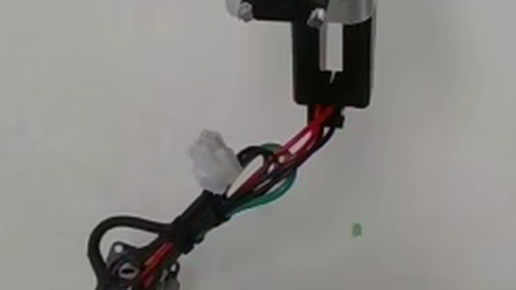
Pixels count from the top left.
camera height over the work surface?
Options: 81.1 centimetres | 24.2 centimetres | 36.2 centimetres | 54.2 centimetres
36.2 centimetres
